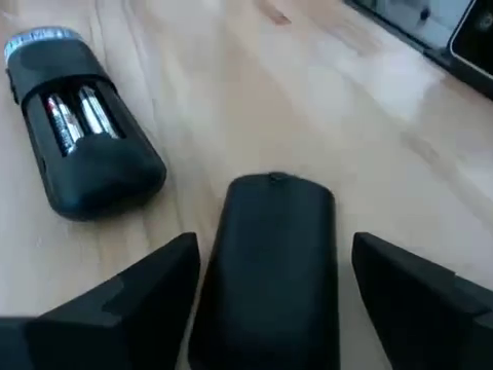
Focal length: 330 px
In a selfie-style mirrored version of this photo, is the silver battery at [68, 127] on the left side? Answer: no
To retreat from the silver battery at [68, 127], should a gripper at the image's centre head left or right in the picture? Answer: right
